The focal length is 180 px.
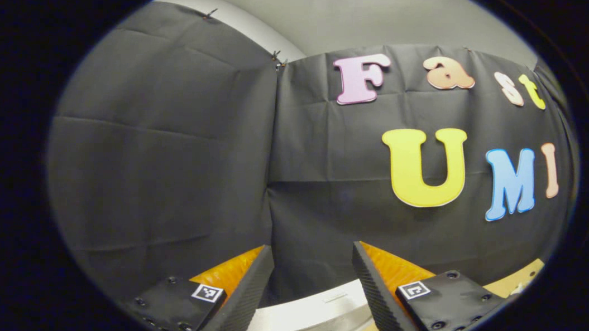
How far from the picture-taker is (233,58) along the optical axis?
0.711 m

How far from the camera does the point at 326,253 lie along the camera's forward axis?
2.107 feet

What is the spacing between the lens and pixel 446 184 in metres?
0.460

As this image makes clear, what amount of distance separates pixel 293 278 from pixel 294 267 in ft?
0.245

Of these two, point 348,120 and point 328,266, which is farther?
point 348,120

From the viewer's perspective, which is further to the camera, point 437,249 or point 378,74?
point 378,74

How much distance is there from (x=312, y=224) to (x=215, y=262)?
0.442 meters

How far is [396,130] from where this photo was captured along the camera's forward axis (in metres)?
0.604

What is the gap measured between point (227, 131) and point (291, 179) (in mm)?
371

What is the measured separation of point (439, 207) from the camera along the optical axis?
463mm

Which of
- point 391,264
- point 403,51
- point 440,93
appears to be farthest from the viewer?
point 403,51

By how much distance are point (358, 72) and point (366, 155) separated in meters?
0.511

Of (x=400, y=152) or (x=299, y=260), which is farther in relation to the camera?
(x=299, y=260)

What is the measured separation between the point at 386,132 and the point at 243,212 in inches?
27.28

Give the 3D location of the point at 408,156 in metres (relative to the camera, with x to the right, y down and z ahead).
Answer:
(0.420, -0.038, 0.559)

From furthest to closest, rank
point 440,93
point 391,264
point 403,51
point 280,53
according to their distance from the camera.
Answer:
point 280,53
point 403,51
point 440,93
point 391,264

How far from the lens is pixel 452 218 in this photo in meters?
0.422

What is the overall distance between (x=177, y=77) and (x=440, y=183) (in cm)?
105.8

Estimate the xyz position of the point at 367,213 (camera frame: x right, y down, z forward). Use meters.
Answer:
(0.270, 0.205, 0.602)

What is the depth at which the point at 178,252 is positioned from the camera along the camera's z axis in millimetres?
439

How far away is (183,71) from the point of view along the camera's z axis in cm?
49.6

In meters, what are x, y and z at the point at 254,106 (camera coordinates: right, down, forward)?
(-0.204, -0.331, 0.827)

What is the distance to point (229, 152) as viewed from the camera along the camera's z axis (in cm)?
69.0
